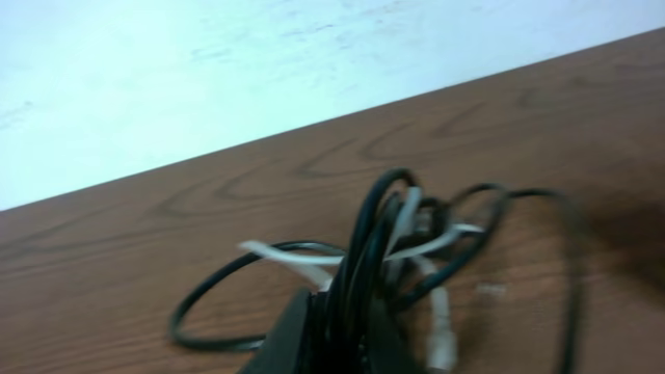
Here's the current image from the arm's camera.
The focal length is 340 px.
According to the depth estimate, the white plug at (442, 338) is 28.0 centimeters from the camera.
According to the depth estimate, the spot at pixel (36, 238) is 46.3 centimeters from the camera.
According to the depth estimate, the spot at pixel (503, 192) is 37.1 centimeters from the camera.
